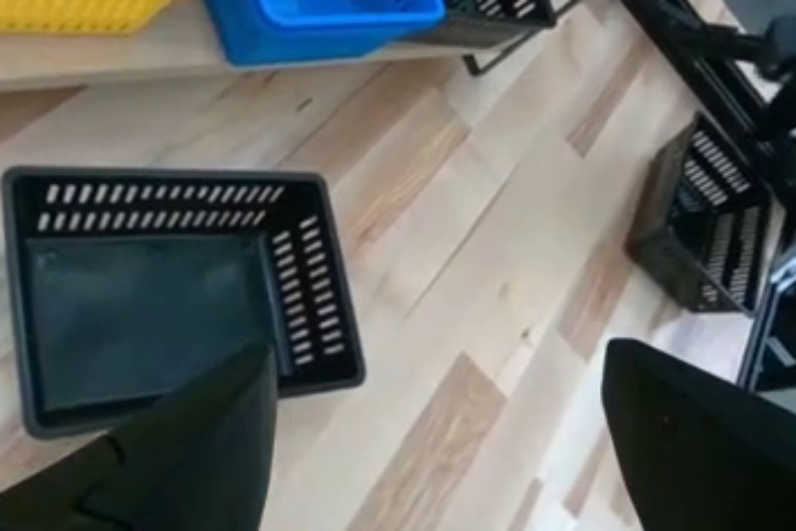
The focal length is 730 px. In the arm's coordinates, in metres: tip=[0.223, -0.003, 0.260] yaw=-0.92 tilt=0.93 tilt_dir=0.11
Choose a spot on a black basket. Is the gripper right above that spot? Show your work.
Black basket: pixel (174, 264)
Spot straight below the gripper: (45, 498)
Error right in the picture ≈ 0.044 m
Error up in the picture ≈ 0.120 m
Picture right, in the arm's axes = (cos(yaw), sin(yaw)) = (cos(-0.92), sin(-0.92)) = (0.606, -0.796)
Picture up, in the arm's axes = (-sin(yaw), cos(yaw)) = (0.796, 0.606)
Move = error right · picture right + error up · picture up = 0.044 · (0.606, -0.796) + 0.120 · (0.796, 0.606) = (0.122, 0.038) m
New position = tip + move = (0.223, -0.003) + (0.122, 0.038) = (0.345, 0.035) m
Distance to move = √(0.122² + 0.038²) = 0.128 m
Lined up (within 0.02 m)? 0.128 ≥ 0.02, so no
